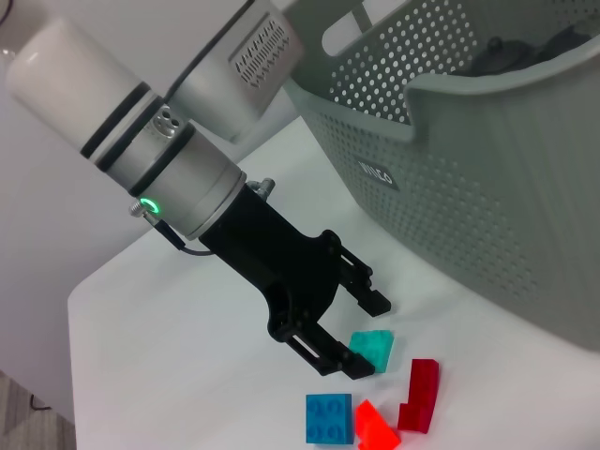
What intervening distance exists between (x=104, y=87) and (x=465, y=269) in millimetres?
245

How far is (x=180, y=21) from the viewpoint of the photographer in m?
0.74

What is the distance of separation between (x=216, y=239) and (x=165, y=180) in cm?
4.7

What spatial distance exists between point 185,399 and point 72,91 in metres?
0.30

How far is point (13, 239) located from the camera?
79.3 cm

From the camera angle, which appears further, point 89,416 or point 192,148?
point 89,416

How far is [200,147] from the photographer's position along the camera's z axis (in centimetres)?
32.6

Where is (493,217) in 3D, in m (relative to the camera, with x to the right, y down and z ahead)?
(0.095, -0.005, 0.289)

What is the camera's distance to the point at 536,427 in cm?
31.2

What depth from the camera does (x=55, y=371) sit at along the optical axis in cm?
90.3

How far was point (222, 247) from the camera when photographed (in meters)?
0.34

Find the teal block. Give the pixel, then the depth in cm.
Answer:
(374,350), 40.3 cm

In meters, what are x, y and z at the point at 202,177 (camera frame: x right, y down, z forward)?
(-0.058, -0.029, 0.325)

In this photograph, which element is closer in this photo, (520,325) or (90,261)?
(520,325)

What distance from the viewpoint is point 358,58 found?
549mm

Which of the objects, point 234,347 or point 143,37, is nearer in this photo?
point 234,347

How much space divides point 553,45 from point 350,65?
7.02 inches

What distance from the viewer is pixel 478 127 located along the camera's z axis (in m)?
0.24
